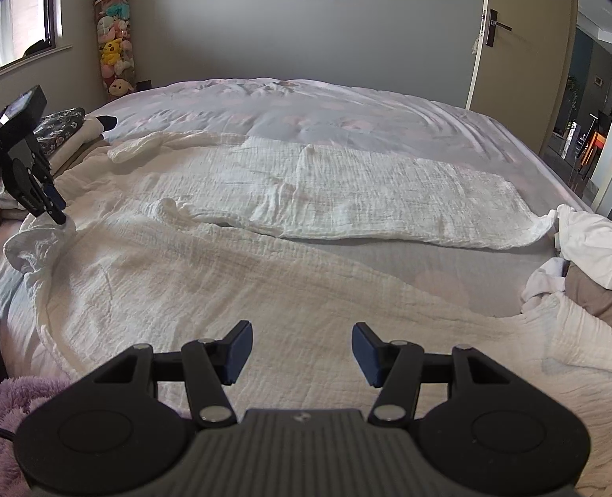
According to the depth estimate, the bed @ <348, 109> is 78 centimetres from the camera.
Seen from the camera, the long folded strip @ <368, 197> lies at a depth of 43 centimetres.
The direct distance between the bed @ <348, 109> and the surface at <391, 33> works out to 121 centimetres.
